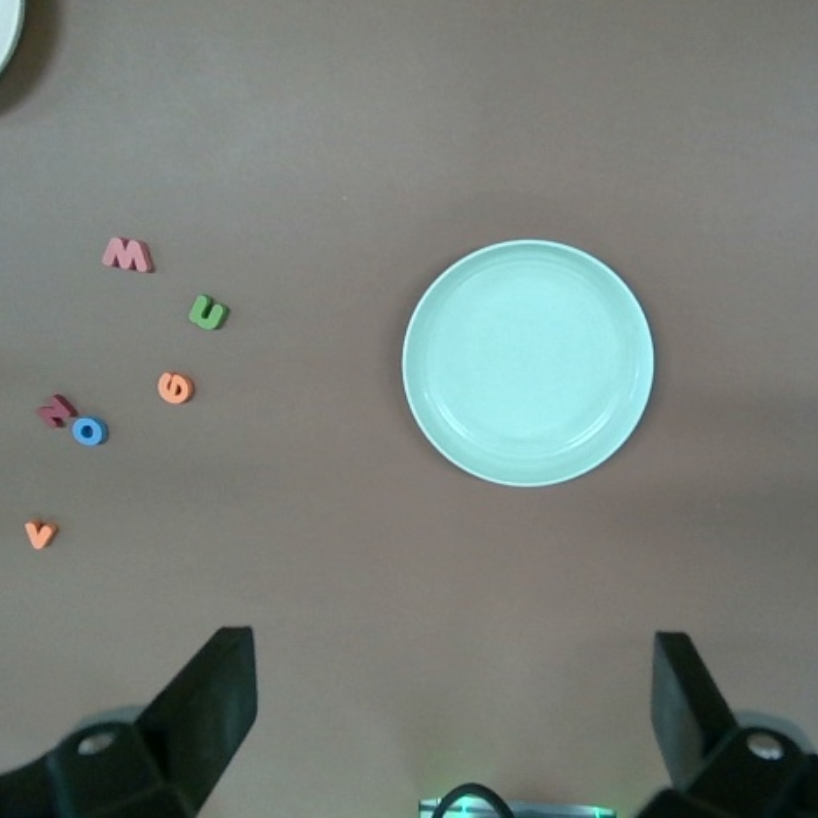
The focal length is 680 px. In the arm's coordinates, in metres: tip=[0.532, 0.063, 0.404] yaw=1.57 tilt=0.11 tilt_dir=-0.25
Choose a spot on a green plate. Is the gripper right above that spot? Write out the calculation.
Green plate: pixel (526, 365)
Where the gripper would land: (500, 365)
Gap right in the image ≈ 0.022 m
Gap up in the image ≈ 0.000 m
Image right, in the arm's axes = (cos(yaw), sin(yaw)) = (cos(1.57), sin(1.57)) = (0.001, 1.000)
Image up, in the arm's axes = (-sin(yaw), cos(yaw)) = (-1.000, 0.001)
Move = gap right × image right + gap up × image up = 0.022 × (0.001, 1.000) + 0.000 × (-1.000, 0.001) = (0.000, 0.022) m
Goal = tip + move = (0.532, 0.063) + (0.000, 0.022) = (0.532, 0.085) m
Length of the move = √(0.000² + 0.022²) = 0.022 m
Lined up (within 0.02 m)? 0.022 ≥ 0.02, so no
